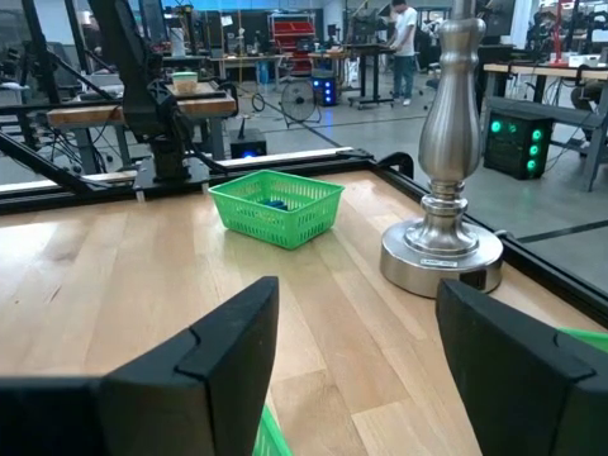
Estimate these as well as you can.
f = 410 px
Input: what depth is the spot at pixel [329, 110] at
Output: 472.9 centimeters
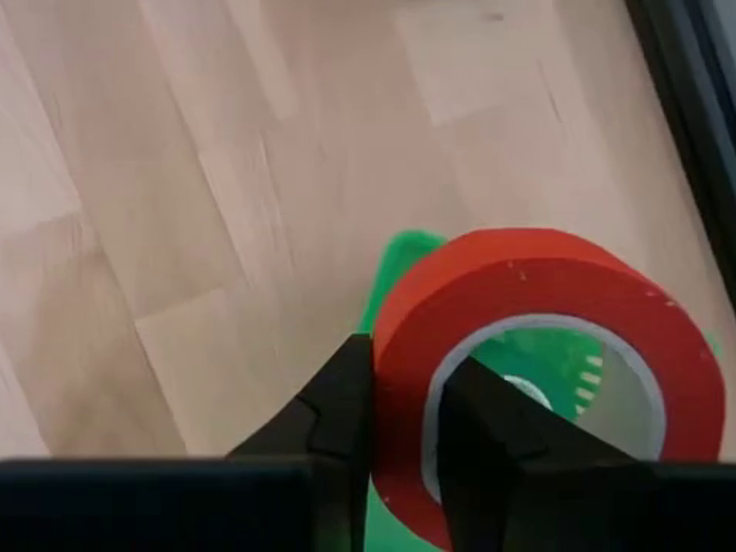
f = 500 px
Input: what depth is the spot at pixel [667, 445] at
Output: 9.3 centimeters
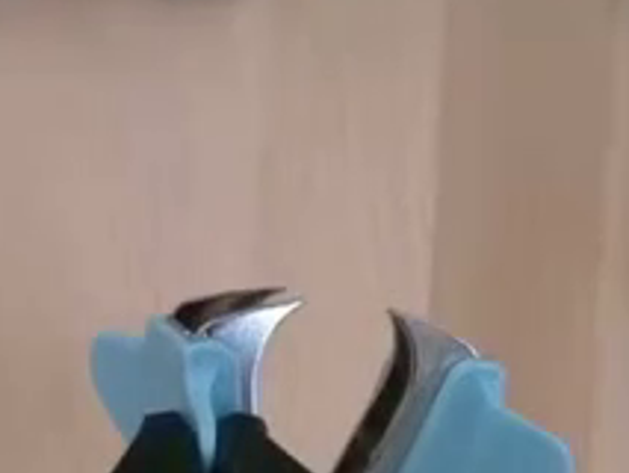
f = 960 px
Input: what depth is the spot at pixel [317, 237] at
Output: 24.2 centimeters
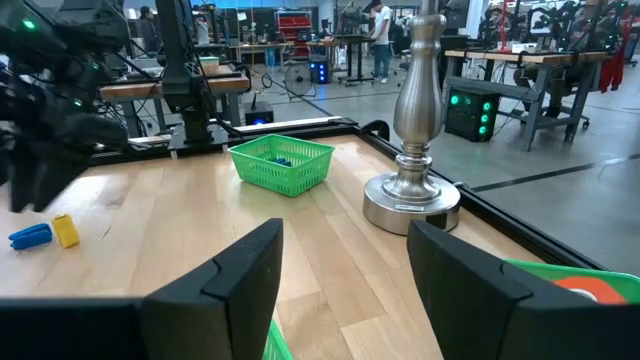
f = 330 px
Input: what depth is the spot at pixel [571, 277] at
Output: 24.5 centimeters
